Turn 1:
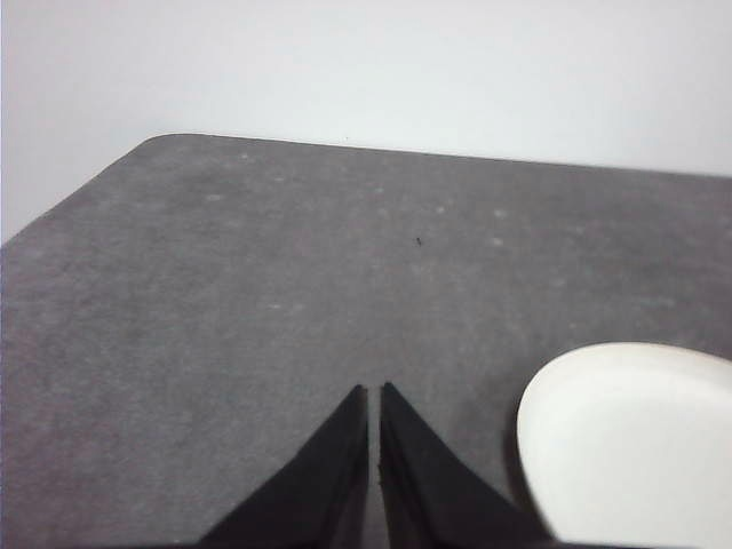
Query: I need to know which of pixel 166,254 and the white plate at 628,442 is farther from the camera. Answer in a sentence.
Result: Pixel 166,254 lies farther out.
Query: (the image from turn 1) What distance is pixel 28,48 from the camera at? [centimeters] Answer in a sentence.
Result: The depth is 65.0 cm.
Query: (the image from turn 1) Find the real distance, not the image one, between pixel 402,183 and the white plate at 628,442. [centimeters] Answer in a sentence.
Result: It's about 39.8 cm.
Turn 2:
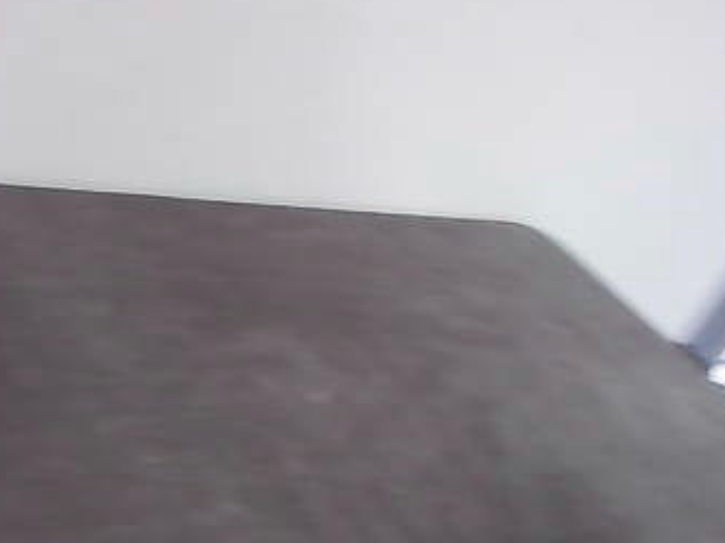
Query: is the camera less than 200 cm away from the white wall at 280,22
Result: Yes
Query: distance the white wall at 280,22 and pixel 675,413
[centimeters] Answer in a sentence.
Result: I get 53.4 cm.
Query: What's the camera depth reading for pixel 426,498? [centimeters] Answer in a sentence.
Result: That's 70.0 cm.
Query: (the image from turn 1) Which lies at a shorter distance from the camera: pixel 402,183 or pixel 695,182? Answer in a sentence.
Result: I'd say pixel 402,183.
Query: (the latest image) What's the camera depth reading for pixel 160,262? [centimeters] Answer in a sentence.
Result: It's 81.8 cm away.
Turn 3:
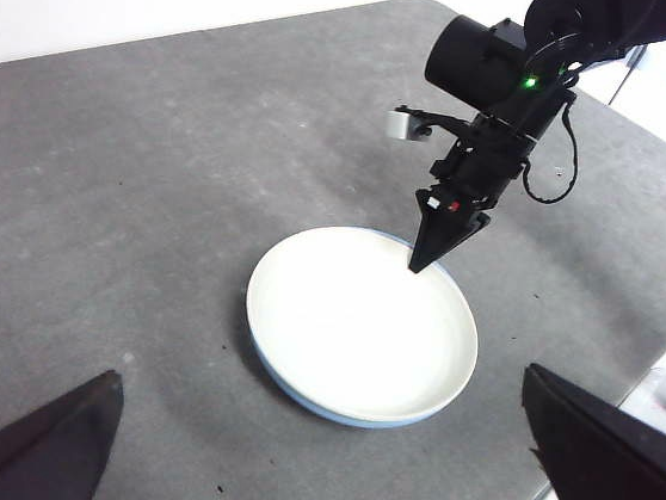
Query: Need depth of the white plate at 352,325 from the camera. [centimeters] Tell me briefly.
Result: 49.5 cm, roughly.
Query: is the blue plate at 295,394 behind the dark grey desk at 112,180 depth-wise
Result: No
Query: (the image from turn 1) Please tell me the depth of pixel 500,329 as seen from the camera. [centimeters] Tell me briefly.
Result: Approximately 37.6 cm.
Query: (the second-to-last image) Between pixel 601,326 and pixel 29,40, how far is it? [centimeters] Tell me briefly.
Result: About 66.0 cm.
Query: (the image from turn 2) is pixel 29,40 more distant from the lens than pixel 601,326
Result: No
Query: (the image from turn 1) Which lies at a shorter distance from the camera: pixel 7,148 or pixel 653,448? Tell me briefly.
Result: Pixel 653,448.
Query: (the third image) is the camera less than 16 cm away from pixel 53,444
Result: Yes
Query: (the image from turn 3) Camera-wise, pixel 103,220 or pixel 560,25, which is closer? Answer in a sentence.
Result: It looks like pixel 560,25 is nearer.
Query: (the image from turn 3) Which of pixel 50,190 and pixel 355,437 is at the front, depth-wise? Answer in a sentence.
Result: The nearer one is pixel 355,437.
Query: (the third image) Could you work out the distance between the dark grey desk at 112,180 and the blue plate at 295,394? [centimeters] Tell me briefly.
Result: Close to 33.1 cm.
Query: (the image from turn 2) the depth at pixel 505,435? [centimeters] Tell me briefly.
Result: About 82.0 cm.
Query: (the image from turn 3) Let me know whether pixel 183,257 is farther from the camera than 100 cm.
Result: No
